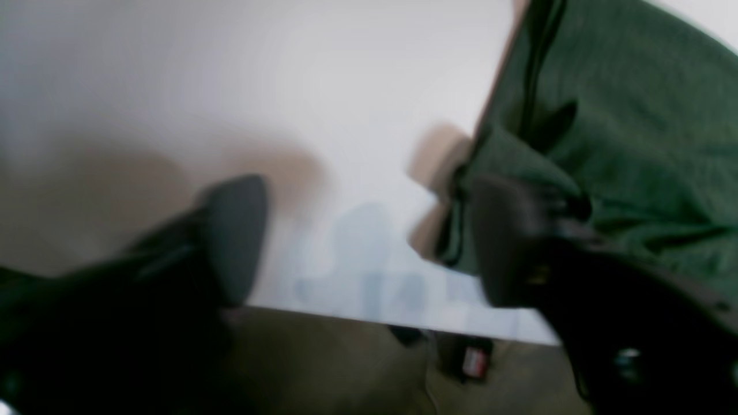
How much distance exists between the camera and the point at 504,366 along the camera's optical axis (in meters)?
1.01

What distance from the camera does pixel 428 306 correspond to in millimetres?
183

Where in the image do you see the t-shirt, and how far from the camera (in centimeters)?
(633,116), 17.8 centimeters

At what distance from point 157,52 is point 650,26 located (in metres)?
0.27

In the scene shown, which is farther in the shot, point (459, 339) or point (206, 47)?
point (459, 339)

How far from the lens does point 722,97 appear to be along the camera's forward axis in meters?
0.18

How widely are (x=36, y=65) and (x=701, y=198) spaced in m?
0.38

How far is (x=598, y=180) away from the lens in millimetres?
177

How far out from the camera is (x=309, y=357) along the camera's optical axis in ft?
3.22

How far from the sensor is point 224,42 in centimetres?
16.7

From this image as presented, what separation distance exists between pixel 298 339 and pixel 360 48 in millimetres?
965

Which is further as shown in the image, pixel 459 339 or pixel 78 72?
pixel 459 339

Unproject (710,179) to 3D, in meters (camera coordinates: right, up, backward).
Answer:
(0.196, 0.018, -0.179)

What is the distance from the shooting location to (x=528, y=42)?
16.9 cm

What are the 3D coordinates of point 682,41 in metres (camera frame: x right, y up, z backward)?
(0.174, 0.095, -0.173)

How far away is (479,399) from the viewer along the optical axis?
101.3 cm

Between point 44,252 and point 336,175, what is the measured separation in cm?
16.6
